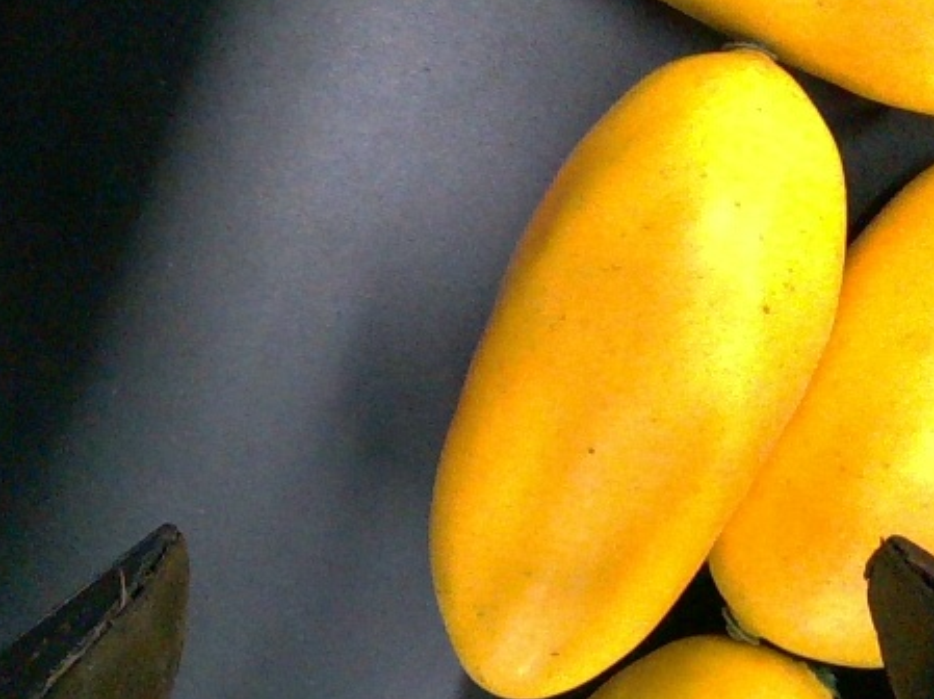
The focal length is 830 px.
Operator: What's the minimum gripper opening that fits around the mango at column 645, row 369 in centimeters?
Robot: 5
Operator: Measure longest side of the mango at column 645, row 369. Measure in centimeters.
Robot: 11
Operator: depth of the mango at column 645, row 369
Measure in centimeters.
Robot: 12
